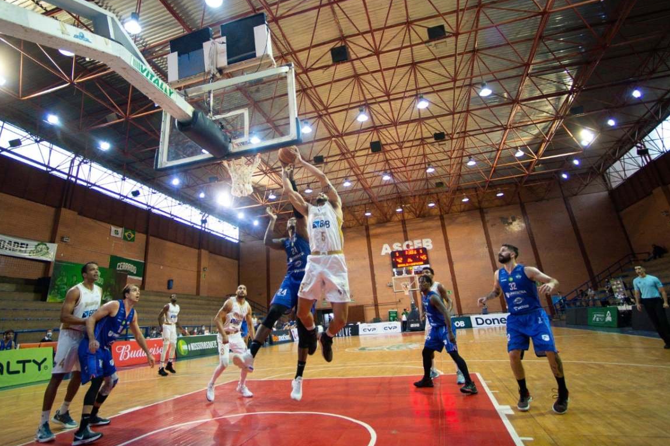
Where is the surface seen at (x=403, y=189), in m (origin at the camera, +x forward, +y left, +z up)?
(28.49, -5.92, 2.92)

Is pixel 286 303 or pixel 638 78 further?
pixel 638 78

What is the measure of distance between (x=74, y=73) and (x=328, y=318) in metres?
24.0

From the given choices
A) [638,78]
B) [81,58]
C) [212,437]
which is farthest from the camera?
[638,78]

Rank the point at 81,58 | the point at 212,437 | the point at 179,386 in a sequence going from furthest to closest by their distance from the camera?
the point at 81,58
the point at 179,386
the point at 212,437

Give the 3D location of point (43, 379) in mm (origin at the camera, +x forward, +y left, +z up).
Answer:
(9369, 8283, -4443)

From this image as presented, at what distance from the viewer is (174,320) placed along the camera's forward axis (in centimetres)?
1041

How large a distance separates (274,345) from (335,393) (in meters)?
16.6

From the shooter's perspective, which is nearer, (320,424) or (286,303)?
(320,424)

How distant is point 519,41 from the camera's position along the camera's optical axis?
46.1ft

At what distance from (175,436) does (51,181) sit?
2076 cm

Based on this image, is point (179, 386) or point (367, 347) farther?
point (367, 347)

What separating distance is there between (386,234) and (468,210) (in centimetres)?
753

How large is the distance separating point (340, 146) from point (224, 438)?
1818 cm

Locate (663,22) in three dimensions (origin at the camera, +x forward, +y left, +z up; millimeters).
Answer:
(14128, -14104, 8612)

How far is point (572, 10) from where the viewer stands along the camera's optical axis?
1330cm

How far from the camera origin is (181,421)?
4266mm

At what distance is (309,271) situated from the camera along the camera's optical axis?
4.14m

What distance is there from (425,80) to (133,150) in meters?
16.3

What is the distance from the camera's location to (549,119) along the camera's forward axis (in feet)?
58.9

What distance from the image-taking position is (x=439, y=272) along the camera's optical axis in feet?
91.8

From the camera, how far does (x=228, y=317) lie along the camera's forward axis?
21.5 feet

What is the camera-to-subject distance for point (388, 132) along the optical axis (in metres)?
20.1
